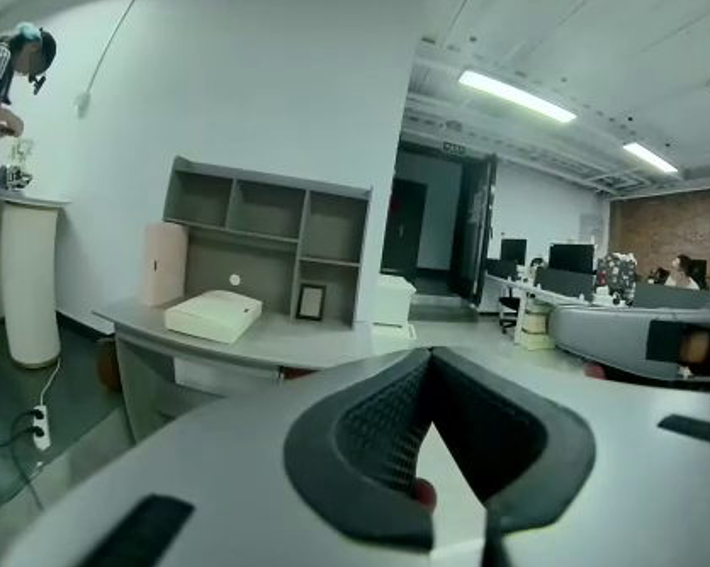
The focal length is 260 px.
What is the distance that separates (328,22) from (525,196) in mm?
3891

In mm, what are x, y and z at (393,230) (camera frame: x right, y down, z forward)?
(763, -1089, 5152)

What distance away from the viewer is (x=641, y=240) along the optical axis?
2.816 meters

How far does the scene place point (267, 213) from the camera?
3.691 feet

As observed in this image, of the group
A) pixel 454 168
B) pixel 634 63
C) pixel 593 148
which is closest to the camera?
pixel 634 63

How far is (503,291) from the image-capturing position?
3672 mm

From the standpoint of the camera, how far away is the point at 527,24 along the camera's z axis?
3.134 ft

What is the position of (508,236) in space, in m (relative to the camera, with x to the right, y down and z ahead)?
(2.421, -0.678, 3.542)

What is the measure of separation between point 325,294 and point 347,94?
947mm

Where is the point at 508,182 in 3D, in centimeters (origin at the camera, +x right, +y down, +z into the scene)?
(242.3, -156.7, 336.8)

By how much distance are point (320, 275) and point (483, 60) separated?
230.0cm

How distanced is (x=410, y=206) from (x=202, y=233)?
4.500 metres

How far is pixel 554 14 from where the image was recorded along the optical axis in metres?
0.763

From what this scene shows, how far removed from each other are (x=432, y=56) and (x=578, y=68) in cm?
134.6

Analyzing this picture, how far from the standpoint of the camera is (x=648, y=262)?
2.718m

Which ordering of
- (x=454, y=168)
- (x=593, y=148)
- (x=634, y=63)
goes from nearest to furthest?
(x=634, y=63) → (x=593, y=148) → (x=454, y=168)

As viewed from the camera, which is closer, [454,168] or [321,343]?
[321,343]

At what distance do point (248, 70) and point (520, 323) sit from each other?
349.6cm

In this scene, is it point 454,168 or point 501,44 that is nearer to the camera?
point 501,44

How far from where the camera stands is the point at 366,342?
3.287 ft

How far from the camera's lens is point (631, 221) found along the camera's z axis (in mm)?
2983

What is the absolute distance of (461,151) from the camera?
112.75 inches

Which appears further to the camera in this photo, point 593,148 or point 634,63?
point 593,148
